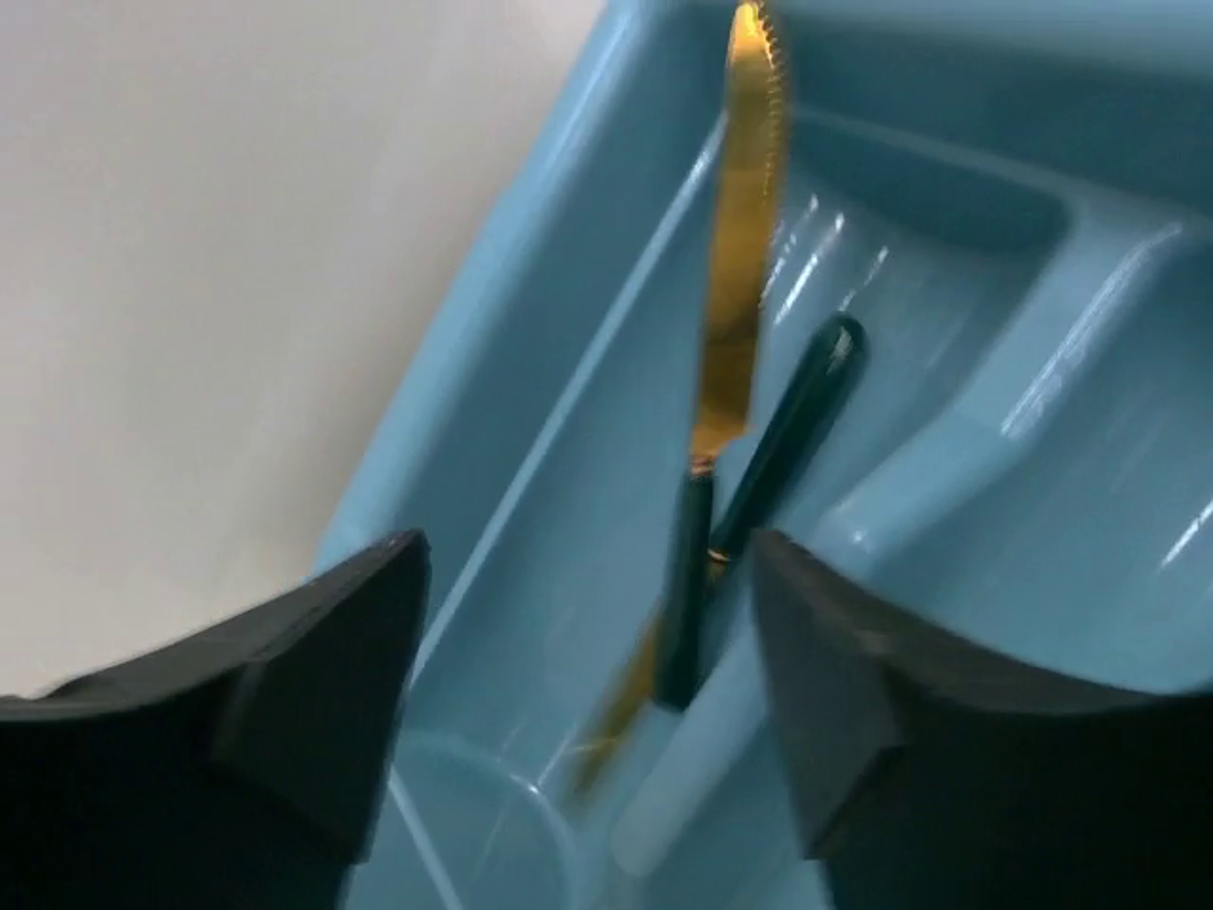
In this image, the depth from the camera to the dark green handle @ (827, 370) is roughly 21 cm.
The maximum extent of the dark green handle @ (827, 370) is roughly 8 cm.
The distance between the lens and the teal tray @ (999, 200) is 16 cm.
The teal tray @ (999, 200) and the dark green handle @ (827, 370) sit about 6 cm from each other.
